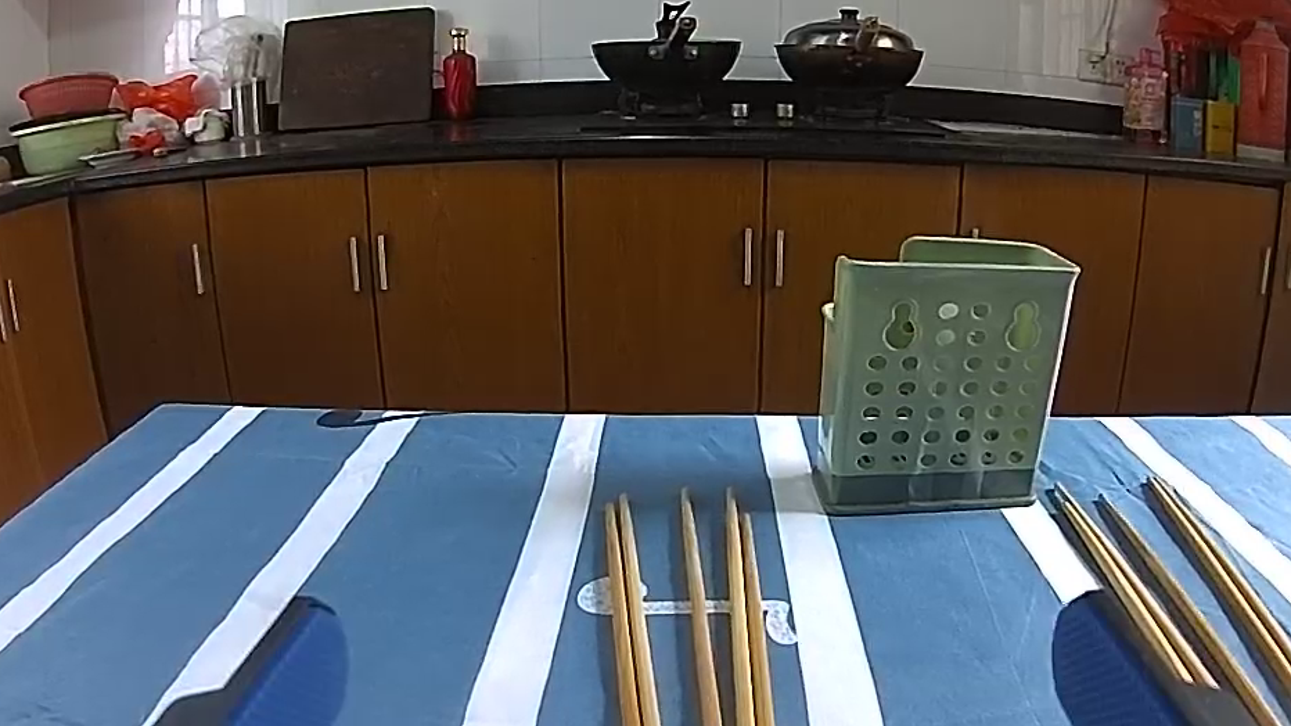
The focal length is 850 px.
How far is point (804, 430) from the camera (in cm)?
58.9
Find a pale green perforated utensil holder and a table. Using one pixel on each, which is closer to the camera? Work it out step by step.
Pale green perforated utensil holder: at (938, 374), depth ≈ 45.3 cm
Table: at (17, 644), depth ≈ 29.9 cm
Depths: 29.9 < 45.3
Answer: table
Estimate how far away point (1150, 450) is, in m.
0.559
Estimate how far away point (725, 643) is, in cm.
36.2
